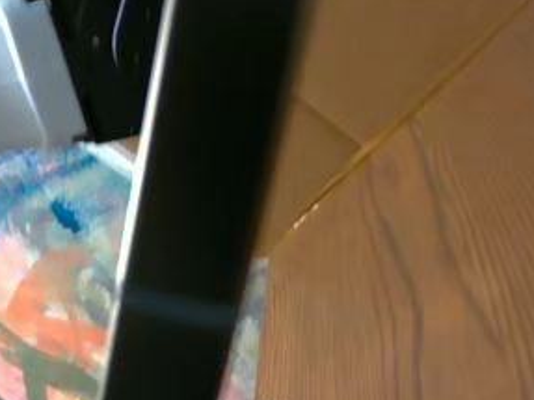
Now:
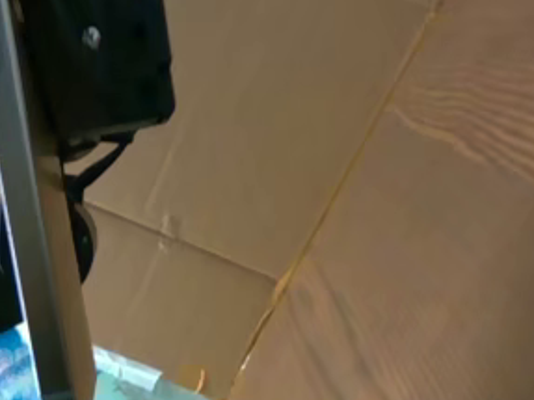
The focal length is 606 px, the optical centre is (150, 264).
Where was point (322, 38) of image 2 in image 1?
out of view
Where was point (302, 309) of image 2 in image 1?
[383, 182]
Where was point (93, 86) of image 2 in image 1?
moved
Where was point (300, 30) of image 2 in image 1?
out of view
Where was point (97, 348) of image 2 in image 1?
hidden
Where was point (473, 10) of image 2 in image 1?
out of view
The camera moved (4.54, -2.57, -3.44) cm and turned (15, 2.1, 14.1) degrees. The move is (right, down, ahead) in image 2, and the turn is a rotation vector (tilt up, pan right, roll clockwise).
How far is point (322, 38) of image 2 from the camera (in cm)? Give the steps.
Same point in image 1: out of view, so can't triangulate
Depth ≈ 70.9 cm
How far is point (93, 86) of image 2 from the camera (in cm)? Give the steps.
Same point in image 1: it moved, so can't triangulate
Depth ≈ 19.4 cm
